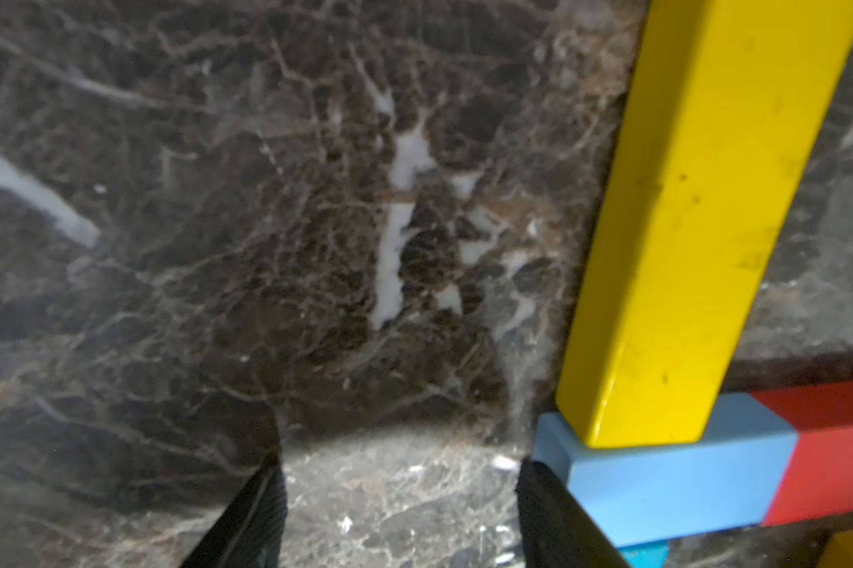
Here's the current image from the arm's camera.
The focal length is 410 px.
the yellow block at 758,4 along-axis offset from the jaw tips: 0.010 m.
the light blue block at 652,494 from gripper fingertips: 0.058 m.
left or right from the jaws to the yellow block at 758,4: Right.
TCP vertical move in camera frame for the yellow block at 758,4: Up.
